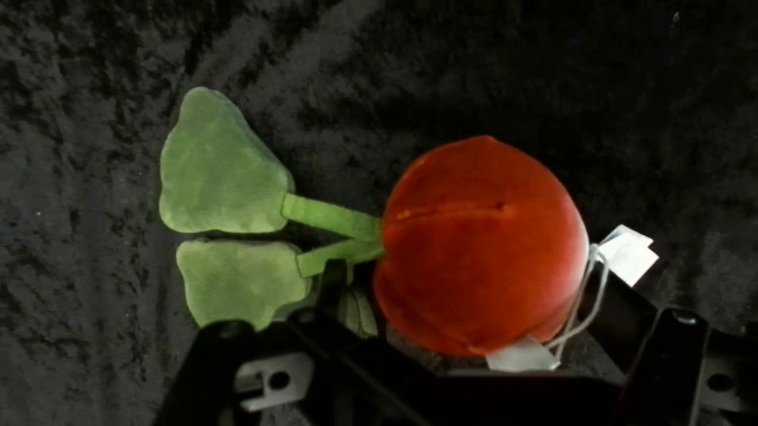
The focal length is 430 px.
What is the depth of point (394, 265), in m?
0.145
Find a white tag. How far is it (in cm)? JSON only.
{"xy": [629, 255], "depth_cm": 18.8}
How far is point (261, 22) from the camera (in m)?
0.196
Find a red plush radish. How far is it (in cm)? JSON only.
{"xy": [479, 236], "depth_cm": 13.5}
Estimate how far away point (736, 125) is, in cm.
17.8
